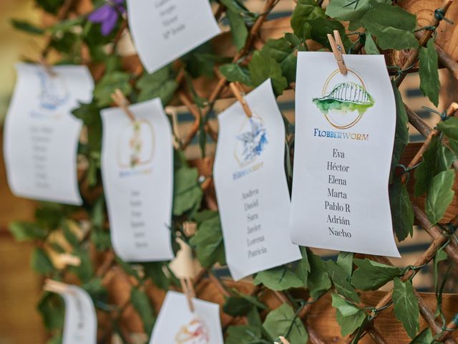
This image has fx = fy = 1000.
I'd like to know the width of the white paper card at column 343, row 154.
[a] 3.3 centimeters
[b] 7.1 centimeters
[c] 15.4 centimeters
b

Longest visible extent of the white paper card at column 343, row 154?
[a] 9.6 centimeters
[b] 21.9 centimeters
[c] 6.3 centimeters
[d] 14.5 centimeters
d

